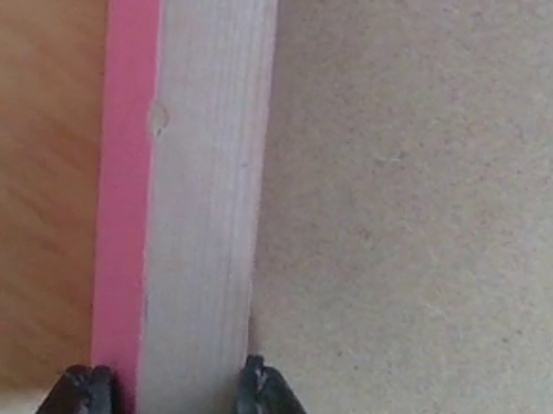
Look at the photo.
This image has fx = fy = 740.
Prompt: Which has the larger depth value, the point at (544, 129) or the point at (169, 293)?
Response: The point at (544, 129) sits farther back.

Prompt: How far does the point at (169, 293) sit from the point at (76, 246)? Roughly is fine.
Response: Approximately 2 centimeters.

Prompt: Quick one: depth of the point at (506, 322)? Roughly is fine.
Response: That's 13 centimeters.

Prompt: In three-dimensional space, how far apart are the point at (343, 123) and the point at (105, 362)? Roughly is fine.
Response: My estimate is 5 centimeters.

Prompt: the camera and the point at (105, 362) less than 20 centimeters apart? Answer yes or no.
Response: Yes

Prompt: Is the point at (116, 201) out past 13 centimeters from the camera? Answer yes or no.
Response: No

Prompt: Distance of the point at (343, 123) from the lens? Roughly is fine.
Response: 11 centimeters, roughly.

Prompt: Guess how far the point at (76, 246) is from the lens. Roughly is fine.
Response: Approximately 10 centimeters.

